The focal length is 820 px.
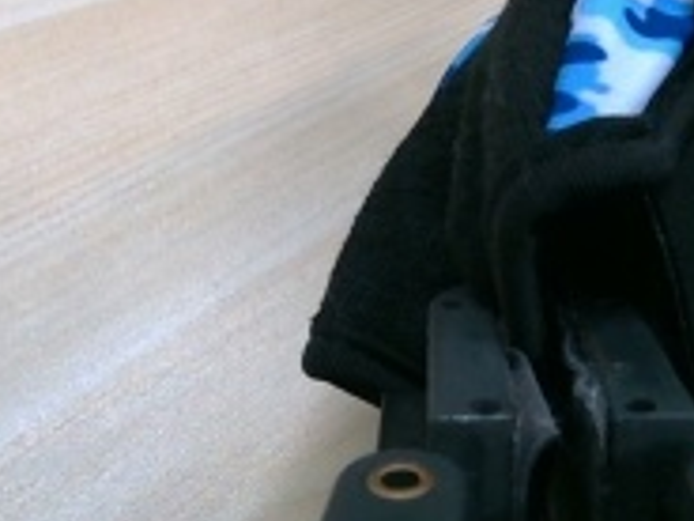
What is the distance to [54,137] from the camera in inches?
7.07

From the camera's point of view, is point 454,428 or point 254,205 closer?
point 454,428

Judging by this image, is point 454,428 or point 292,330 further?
point 292,330

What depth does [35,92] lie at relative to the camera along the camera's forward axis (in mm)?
185

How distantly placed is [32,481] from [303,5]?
0.480ft

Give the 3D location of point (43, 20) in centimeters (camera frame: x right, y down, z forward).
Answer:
(-6.8, -5.4, 19.8)

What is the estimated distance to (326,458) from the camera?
15.5cm

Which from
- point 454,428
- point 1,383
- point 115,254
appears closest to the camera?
point 454,428

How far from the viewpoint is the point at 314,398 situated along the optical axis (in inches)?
6.35

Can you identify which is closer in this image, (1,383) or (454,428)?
(454,428)

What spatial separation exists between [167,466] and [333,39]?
0.128 metres

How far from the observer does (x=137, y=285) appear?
16.5cm

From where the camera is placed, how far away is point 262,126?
0.200 metres

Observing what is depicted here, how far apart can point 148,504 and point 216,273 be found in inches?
1.95

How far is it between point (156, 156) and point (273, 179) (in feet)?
0.083

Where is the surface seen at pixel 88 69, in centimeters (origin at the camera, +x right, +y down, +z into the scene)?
(-5.7, -4.2, 19.4)

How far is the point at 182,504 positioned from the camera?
0.467ft

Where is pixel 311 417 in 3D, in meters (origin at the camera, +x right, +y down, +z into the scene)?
(-0.006, 0.030, 0.159)

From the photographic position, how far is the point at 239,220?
0.595ft

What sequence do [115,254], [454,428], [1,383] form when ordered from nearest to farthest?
[454,428]
[1,383]
[115,254]

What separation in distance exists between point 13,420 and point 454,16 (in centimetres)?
17.2

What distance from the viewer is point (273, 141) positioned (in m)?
0.198

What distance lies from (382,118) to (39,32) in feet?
0.266
